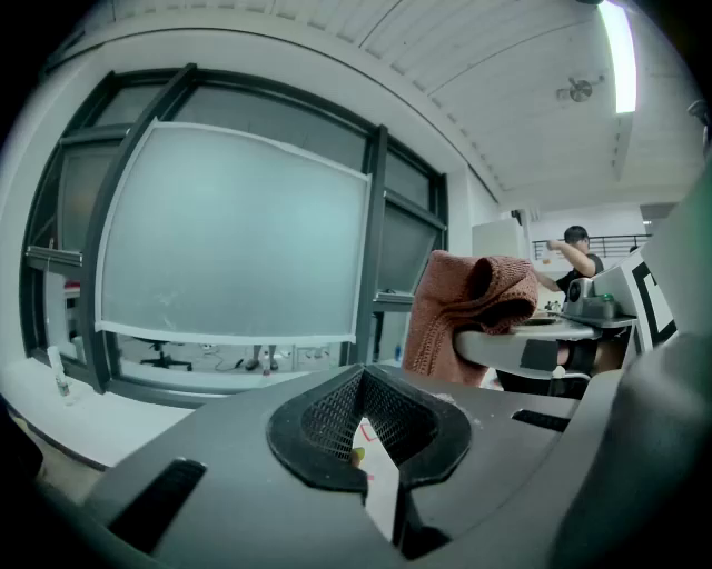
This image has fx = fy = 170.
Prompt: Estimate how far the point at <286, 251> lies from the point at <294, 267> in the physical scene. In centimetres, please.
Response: 10 cm.

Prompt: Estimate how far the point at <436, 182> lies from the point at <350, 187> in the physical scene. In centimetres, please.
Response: 119 cm.

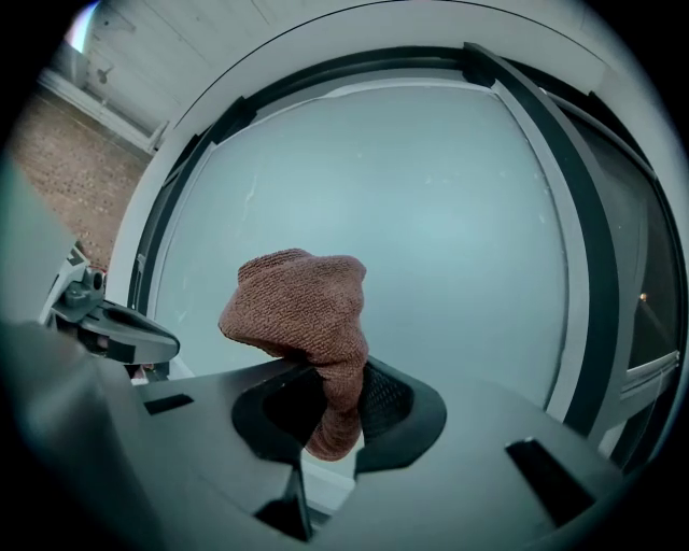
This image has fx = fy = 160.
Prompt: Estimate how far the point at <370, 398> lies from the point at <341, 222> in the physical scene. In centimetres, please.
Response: 30 cm.

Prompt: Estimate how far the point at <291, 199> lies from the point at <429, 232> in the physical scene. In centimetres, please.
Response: 33 cm.

